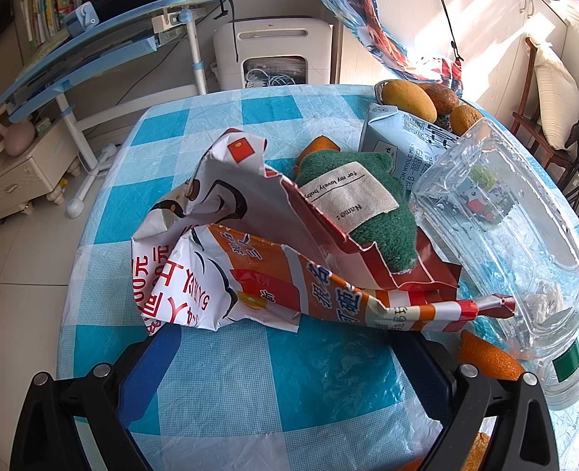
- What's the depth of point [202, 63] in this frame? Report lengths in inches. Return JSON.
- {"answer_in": 26.1}
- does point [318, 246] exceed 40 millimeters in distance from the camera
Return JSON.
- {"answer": true}
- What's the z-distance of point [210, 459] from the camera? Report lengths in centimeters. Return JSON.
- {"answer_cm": 7.3}
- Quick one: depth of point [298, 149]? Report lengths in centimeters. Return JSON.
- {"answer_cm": 19.3}
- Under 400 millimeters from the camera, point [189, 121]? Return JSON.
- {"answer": true}
